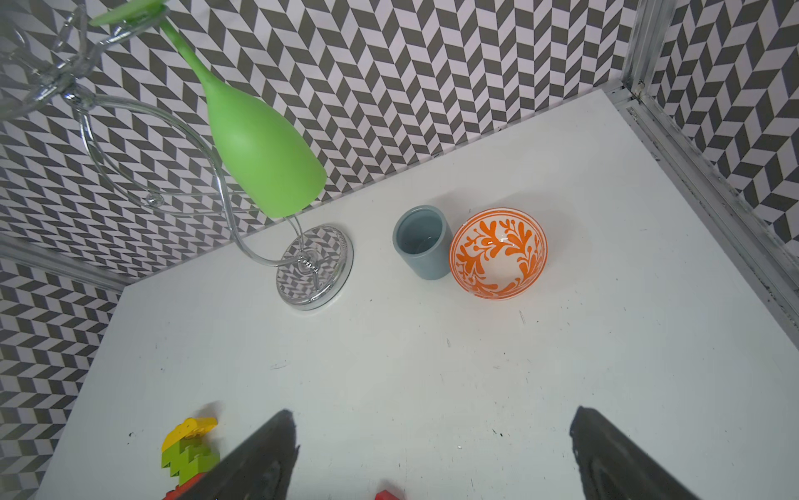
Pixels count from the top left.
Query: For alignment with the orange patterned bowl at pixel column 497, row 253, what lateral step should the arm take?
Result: Something like 3.9 in right.
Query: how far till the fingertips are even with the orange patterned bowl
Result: 10.1 in.
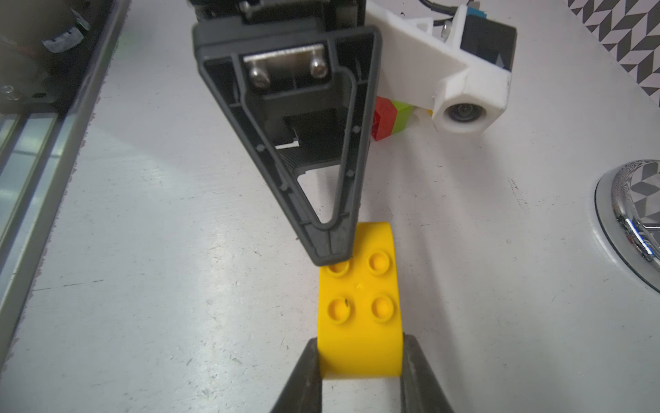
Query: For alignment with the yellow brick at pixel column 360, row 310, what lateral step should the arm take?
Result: Something like 0.1 in right.
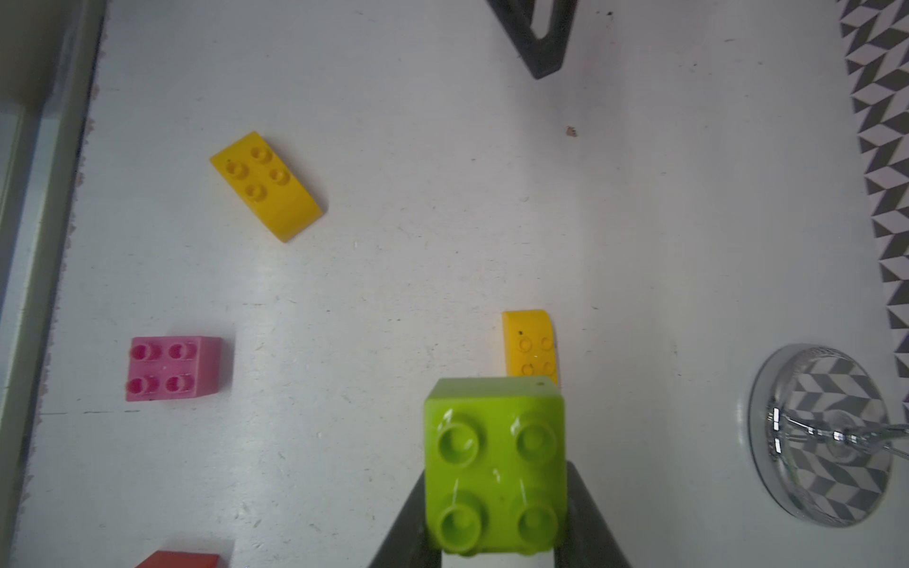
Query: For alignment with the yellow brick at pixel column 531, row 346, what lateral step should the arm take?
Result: Something like 1.5 in right.
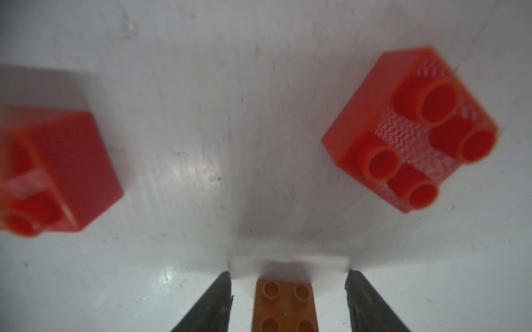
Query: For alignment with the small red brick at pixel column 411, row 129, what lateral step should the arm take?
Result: Something like 1.3 in right.
